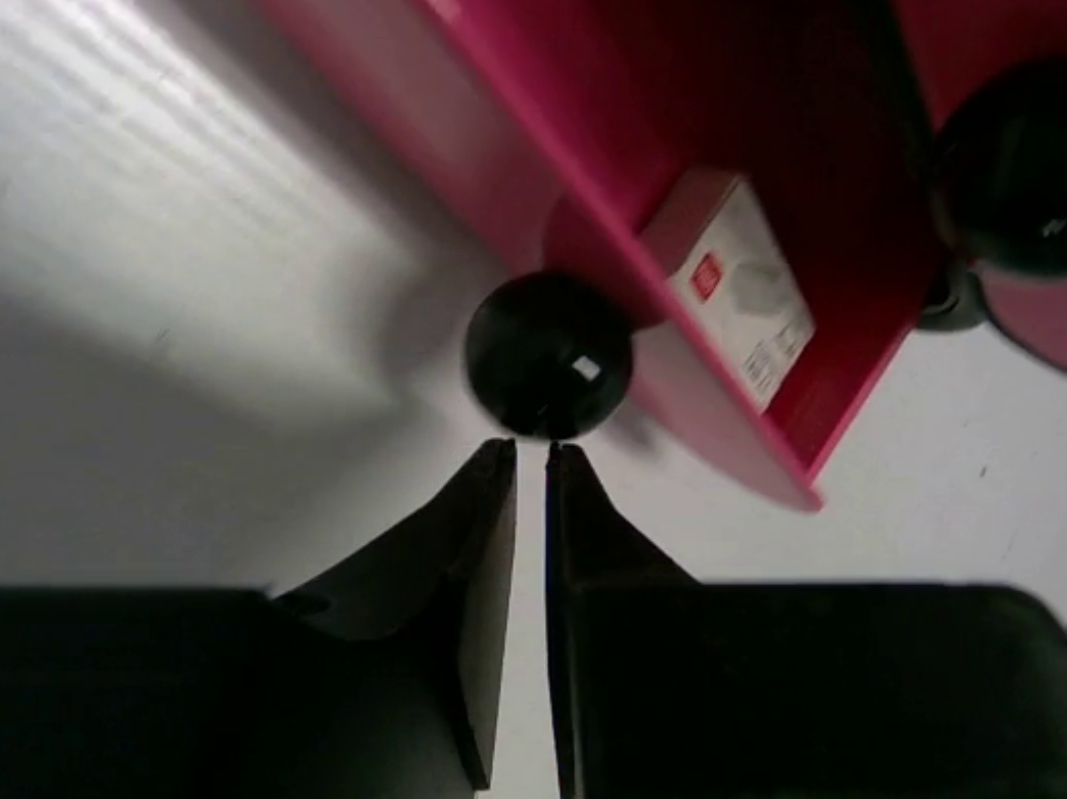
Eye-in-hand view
Query: Width of the round black knob located at (548, 346) please. Tell me briefly.
Result: About 1.1 inches.
Query: what depth is the round black knob located at (548, 346) at
Tell me briefly.
Result: Approximately 5.1 inches.
